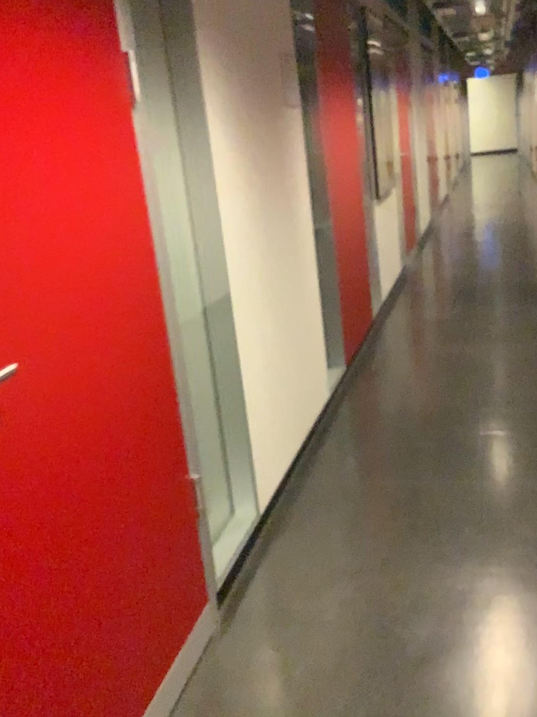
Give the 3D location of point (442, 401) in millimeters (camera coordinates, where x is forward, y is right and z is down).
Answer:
(3903, 867, 211)

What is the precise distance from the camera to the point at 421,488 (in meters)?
3.05

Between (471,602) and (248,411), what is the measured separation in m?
0.97

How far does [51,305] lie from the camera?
1589 mm

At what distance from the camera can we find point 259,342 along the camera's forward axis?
296 cm

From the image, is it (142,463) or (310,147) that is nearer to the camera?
(142,463)

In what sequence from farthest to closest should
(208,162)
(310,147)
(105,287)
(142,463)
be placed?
1. (310,147)
2. (208,162)
3. (142,463)
4. (105,287)

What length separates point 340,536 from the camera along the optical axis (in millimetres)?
2792

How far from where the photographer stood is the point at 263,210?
10.0 ft

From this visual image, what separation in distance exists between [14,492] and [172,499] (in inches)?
28.4

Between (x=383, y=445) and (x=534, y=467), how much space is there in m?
0.67

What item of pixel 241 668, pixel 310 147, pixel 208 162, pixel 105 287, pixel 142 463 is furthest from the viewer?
pixel 310 147

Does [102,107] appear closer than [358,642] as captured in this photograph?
Yes

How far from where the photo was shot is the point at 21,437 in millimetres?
1479

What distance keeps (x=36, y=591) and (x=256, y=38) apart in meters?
2.27

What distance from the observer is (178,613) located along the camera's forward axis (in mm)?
2158

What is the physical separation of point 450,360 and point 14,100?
133 inches

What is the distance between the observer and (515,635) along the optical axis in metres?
2.16

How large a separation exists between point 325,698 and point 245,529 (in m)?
0.79

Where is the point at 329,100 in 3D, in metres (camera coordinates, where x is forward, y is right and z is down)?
(4.29, 0.33, -1.42)

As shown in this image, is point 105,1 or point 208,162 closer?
point 105,1

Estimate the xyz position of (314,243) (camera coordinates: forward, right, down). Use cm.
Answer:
(387, 23, -57)

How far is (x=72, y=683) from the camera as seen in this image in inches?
64.4
